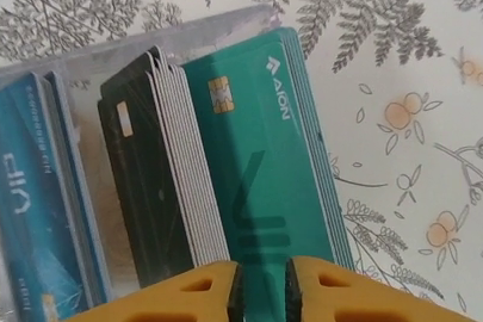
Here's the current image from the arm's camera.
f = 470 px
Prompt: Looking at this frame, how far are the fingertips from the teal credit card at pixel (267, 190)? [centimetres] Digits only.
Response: 4.9

